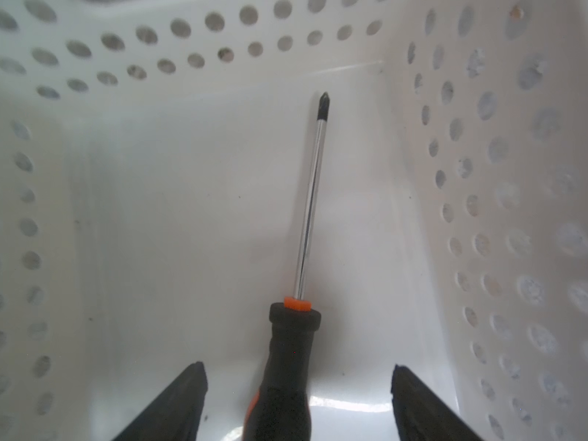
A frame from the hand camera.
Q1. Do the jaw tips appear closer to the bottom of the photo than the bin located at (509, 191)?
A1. yes

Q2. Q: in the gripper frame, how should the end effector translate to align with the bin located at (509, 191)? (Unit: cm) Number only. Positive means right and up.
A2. +7.0, +6.0

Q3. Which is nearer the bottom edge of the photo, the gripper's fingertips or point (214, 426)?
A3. point (214, 426)

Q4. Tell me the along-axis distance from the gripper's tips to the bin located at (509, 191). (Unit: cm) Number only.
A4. 1.7

